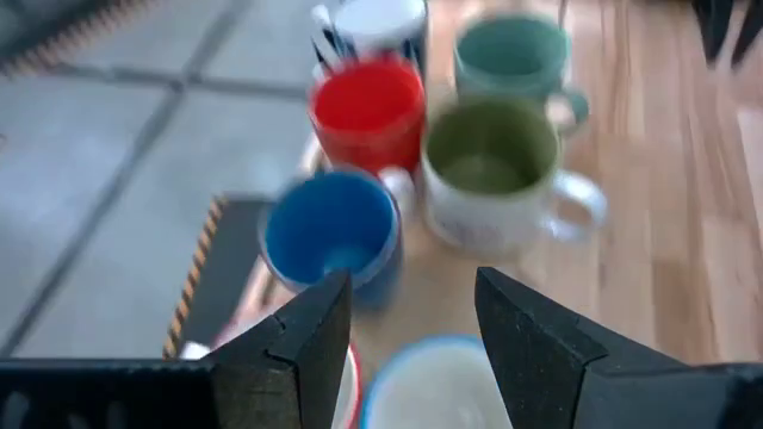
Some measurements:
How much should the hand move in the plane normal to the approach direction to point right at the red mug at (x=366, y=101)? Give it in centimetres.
left by 2.5, up by 3.7
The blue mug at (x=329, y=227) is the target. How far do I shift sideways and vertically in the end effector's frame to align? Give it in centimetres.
left by 5.2, down by 5.0
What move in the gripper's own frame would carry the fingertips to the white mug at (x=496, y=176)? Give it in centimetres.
right by 8.1, down by 2.1, forward by 21.1
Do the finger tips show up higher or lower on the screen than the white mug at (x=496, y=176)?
Lower
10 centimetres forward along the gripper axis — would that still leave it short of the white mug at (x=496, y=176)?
Yes
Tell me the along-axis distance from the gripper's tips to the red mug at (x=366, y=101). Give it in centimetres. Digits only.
23.1
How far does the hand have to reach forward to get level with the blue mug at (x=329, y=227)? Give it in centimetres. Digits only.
17.2
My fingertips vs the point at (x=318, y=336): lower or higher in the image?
Higher
